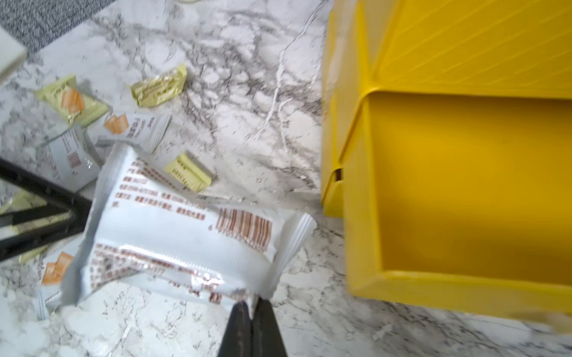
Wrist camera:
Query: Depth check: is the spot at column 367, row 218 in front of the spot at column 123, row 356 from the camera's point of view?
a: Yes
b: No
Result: a
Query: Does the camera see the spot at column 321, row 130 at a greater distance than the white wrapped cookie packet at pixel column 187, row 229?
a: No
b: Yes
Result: b
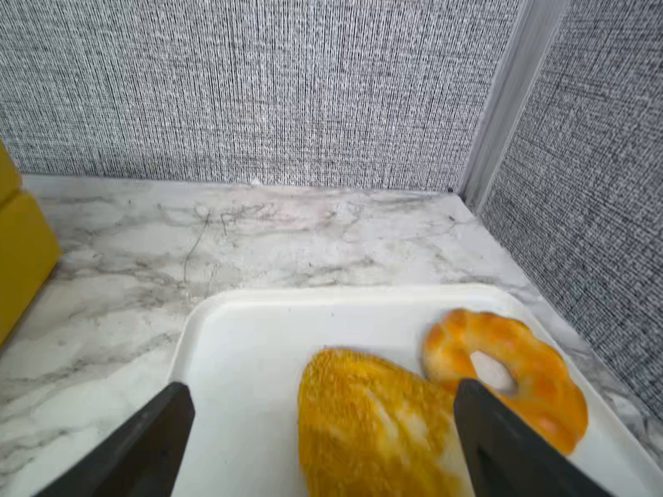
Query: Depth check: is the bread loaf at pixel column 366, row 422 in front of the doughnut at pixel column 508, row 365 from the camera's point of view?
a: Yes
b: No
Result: a
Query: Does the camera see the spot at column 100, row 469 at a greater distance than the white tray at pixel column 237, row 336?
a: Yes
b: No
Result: b
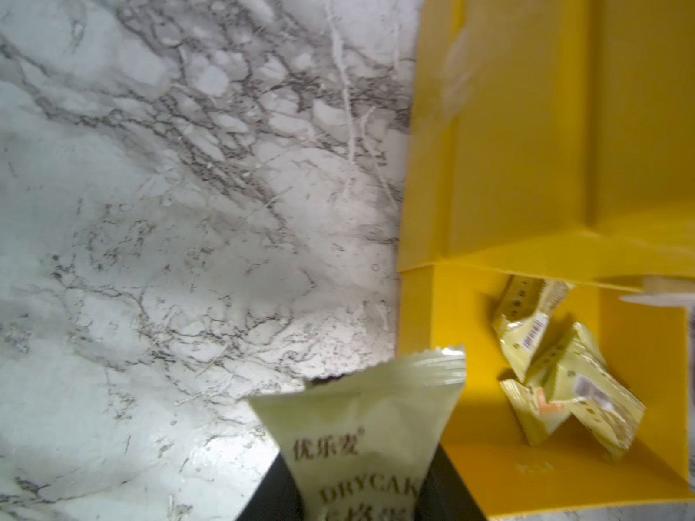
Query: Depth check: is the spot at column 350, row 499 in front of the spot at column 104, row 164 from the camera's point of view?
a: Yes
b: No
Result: a
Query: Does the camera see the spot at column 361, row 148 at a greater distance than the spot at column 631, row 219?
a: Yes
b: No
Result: a
